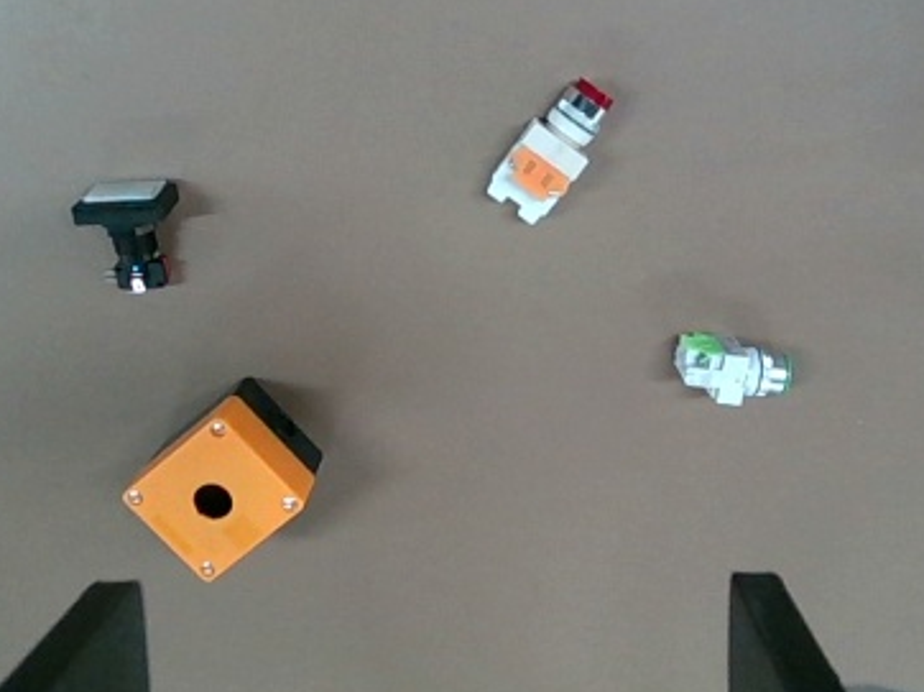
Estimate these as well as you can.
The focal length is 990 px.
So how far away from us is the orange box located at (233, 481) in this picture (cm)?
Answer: 54.2 centimetres
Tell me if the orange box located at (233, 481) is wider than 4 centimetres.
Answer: Yes
